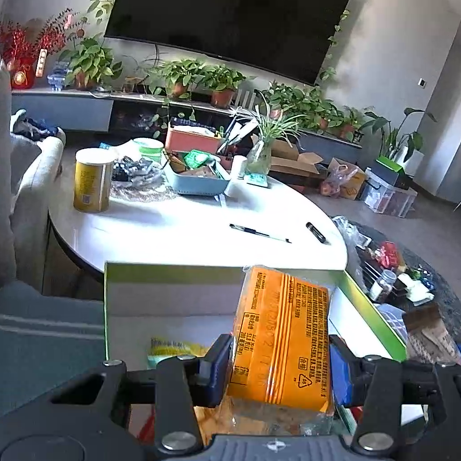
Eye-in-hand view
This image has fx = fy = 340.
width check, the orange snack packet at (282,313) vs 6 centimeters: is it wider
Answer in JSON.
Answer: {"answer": false}
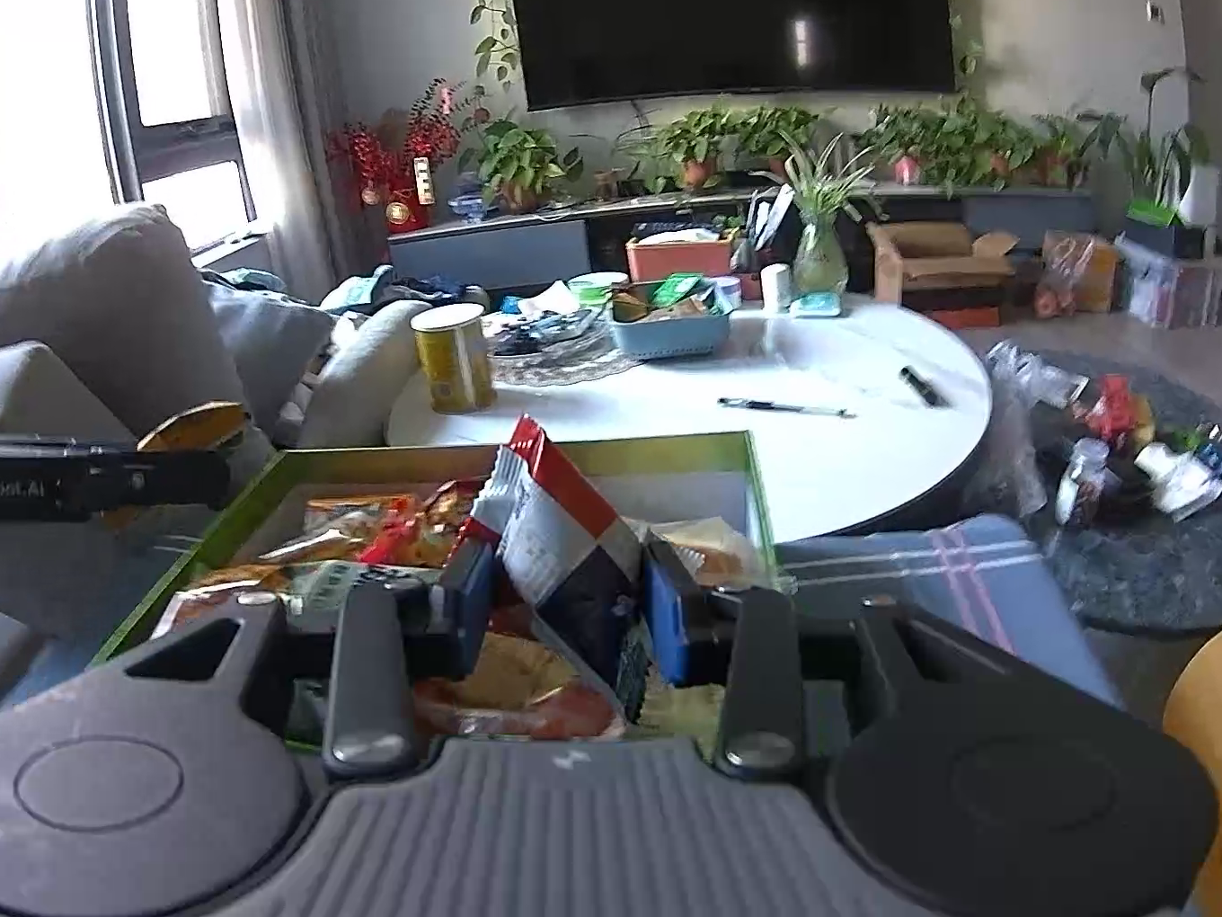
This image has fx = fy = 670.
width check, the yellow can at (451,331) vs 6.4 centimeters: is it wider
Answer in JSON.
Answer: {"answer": true}
